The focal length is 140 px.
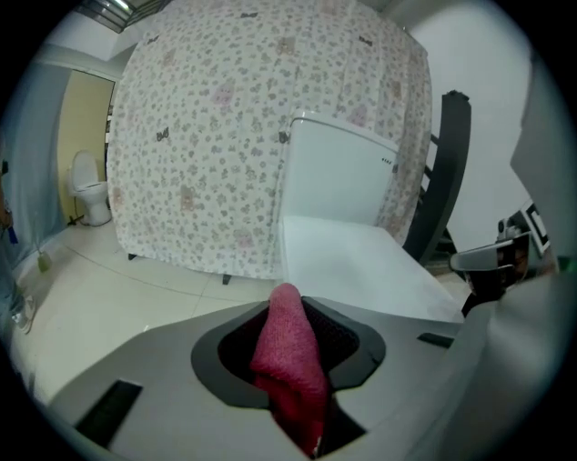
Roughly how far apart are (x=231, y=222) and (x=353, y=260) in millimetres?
556

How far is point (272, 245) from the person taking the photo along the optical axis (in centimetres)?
67.9

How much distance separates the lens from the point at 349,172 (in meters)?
0.364

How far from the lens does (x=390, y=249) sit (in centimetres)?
31.9

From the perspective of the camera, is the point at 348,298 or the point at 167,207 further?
the point at 167,207

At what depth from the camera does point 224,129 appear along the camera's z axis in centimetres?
46.4

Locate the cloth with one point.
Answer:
[290, 357]

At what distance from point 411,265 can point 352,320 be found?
1.169 feet

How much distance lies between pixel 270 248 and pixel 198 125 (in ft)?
2.191

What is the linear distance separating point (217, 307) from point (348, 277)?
561 millimetres

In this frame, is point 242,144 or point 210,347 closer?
point 210,347

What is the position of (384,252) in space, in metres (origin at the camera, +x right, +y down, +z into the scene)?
(0.243, 0.056, 0.305)

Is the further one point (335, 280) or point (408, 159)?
point (408, 159)

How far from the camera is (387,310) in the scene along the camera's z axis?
173 millimetres

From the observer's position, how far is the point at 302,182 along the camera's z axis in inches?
14.49

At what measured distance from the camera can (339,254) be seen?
271mm

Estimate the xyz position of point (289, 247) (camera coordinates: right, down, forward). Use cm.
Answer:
(0.3, 3.3, 26.3)

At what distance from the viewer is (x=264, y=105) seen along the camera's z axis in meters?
0.436
